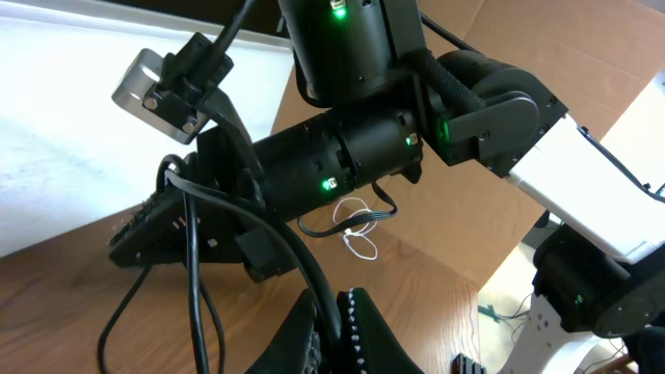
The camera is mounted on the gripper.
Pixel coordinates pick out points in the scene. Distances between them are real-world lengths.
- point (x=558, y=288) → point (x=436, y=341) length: 470mm
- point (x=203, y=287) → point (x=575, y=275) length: 554mm
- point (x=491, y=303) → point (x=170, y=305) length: 2879mm
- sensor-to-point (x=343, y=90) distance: 188mm
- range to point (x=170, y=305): 553mm
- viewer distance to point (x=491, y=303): 2821mm
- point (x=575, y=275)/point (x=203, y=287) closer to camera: point (x=575, y=275)
